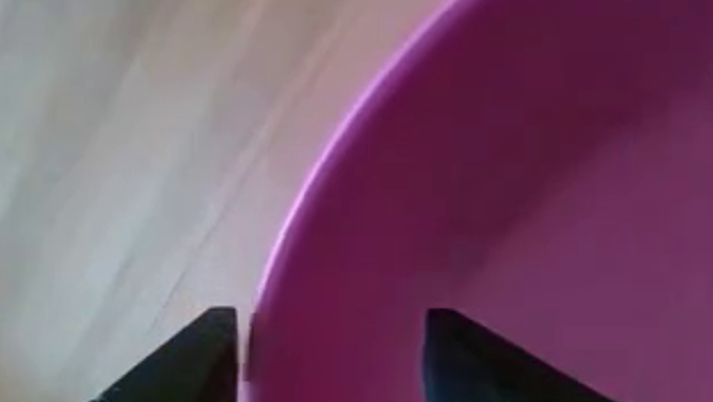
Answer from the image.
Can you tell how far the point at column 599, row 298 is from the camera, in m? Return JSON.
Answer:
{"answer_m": 0.125}
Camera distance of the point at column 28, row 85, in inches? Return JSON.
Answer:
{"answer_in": 4.8}
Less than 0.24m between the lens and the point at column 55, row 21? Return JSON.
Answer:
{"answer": true}
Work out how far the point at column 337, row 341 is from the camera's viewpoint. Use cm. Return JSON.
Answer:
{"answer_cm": 12.1}
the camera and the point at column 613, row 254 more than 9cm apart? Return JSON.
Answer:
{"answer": true}
